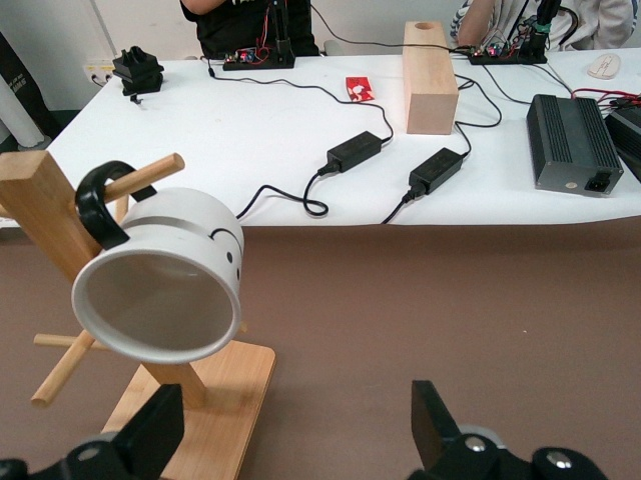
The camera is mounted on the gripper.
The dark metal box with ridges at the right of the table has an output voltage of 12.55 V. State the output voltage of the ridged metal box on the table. 12.55 V
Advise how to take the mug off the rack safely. Grip it gently by its body or handle and slide it along the peg until the handle clears the end.
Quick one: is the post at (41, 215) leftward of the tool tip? Yes
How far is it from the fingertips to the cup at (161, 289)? The straight-line distance between the gripper tips and the cup at (161, 289) is 158 mm.
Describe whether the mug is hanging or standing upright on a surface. It is hanging by its handle from a wooden peg, with its opening facing the camera.
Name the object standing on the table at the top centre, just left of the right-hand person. It is a rectangular wooden block with a round hole in its top.
